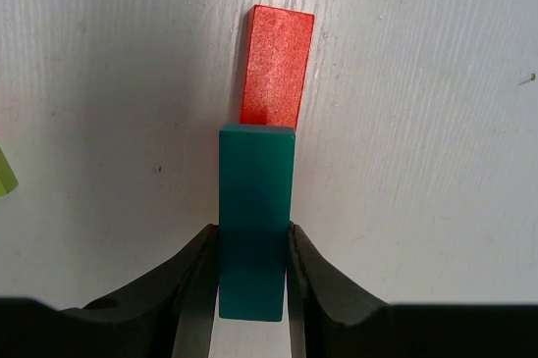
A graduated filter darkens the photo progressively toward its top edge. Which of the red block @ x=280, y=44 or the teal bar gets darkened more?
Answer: the red block
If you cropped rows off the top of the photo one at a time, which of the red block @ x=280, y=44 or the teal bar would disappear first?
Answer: the red block
